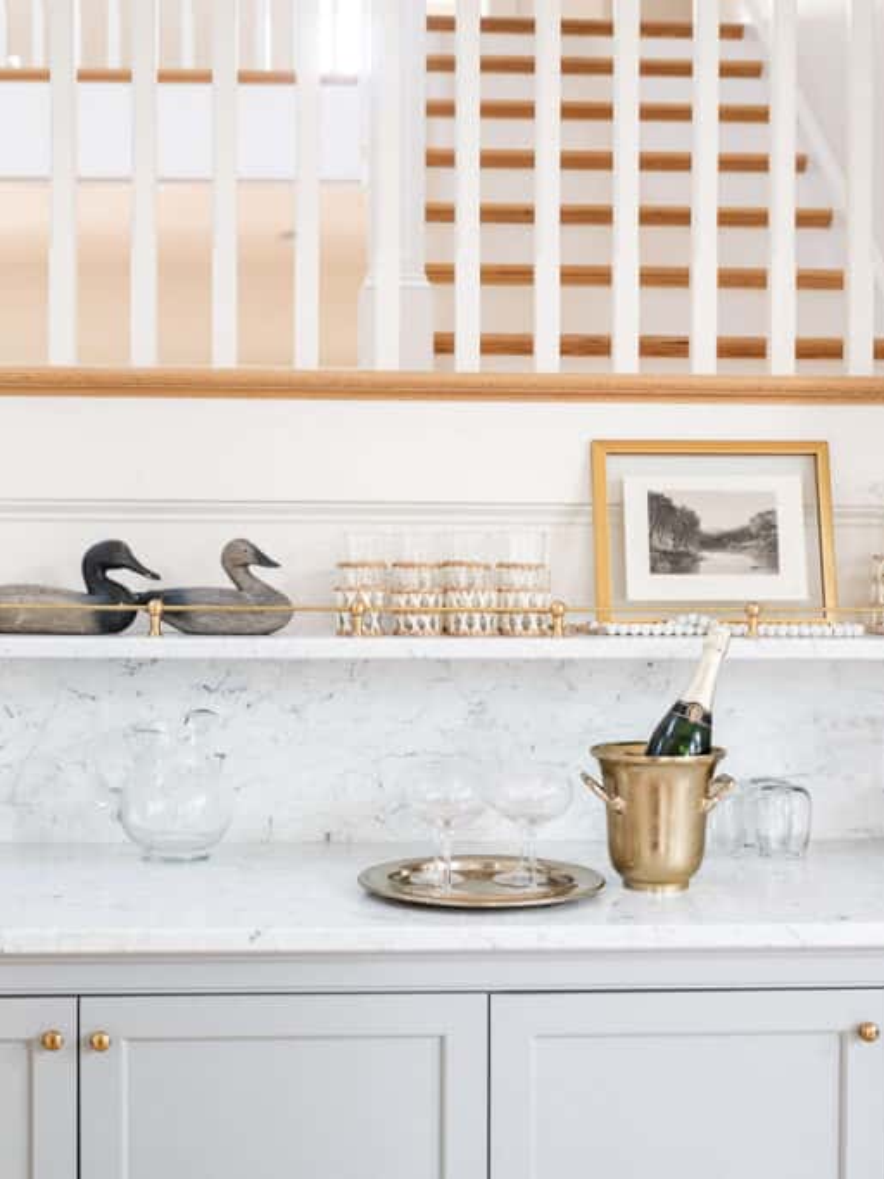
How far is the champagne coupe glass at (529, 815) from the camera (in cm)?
247.1
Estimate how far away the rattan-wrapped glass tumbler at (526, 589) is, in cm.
262.7
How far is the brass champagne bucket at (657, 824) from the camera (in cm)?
242.2
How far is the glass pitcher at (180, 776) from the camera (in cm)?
259.3
